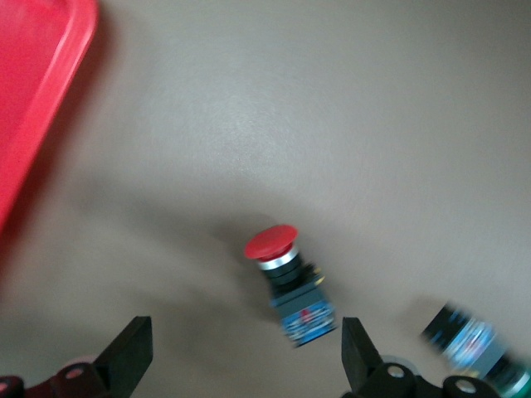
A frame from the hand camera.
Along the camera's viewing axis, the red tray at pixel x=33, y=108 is 19 cm out.
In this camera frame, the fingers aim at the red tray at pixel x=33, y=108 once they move up.
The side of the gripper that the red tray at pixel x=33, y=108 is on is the left.
